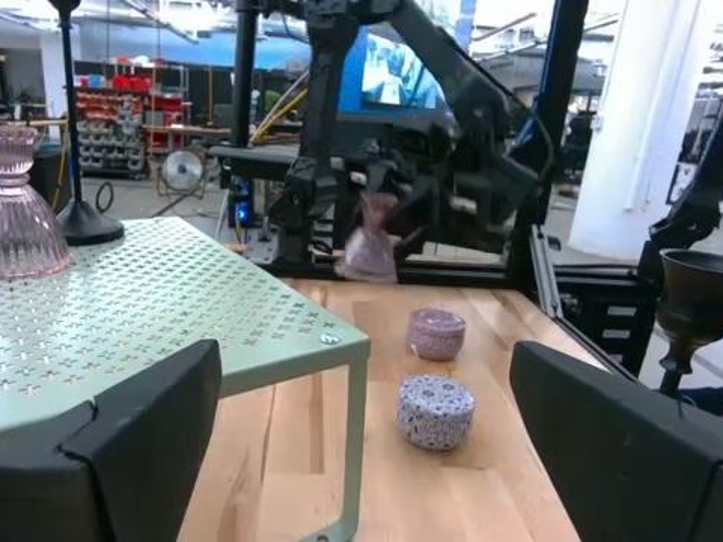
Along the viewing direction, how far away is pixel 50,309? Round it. Somewhere near 21 cm.
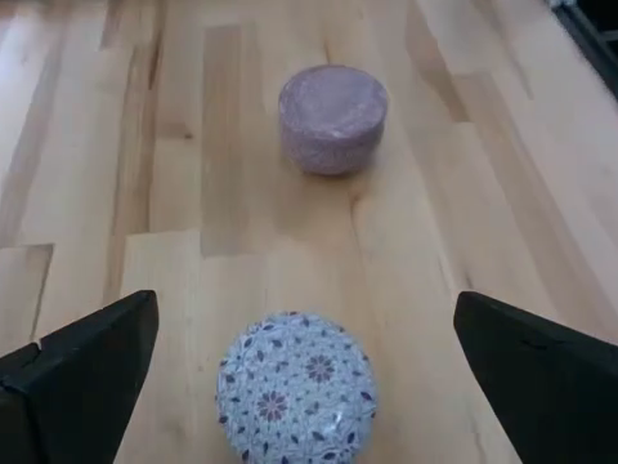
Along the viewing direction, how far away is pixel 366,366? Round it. Somewhere near 16 cm.
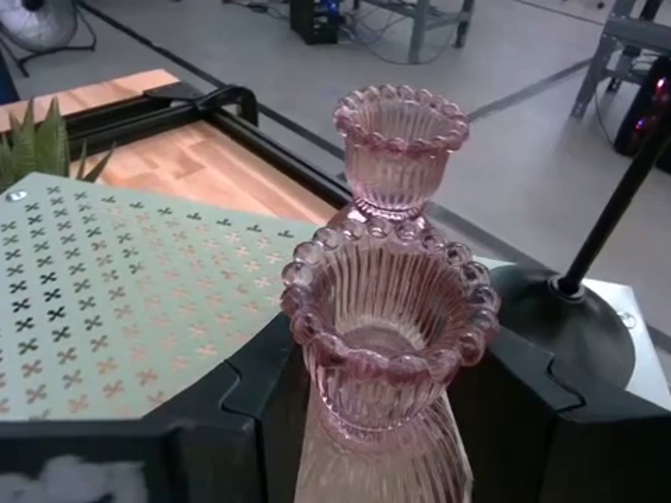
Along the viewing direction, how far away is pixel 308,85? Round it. Somewhere near 275 cm.
